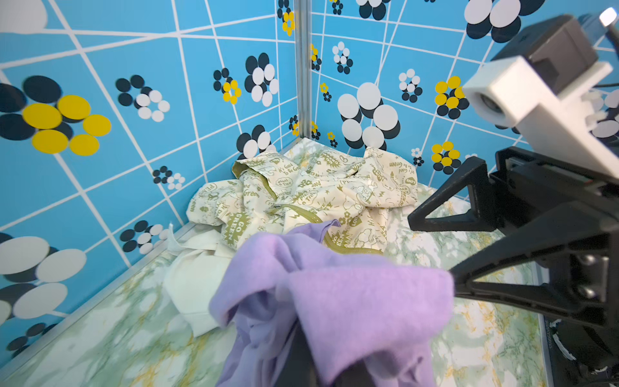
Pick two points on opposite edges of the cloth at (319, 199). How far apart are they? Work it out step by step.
Real span ~ 54.8 cm
Edges: (192, 198), (415, 201)
Span in the image = sqrt((415 - 192)**2 + (201 - 198)**2) = 223 px
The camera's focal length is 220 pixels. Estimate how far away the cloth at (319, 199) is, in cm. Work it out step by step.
Depth = focal length * real span / span in the image = 220 * 54.8 / 223 = 54.1 cm
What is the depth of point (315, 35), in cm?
65.5
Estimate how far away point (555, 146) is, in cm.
13.9
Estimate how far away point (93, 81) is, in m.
0.325
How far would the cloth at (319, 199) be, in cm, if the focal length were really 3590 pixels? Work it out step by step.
Depth = focal length * real span / span in the image = 3590 * 54.8 / 223 = 882.2 cm
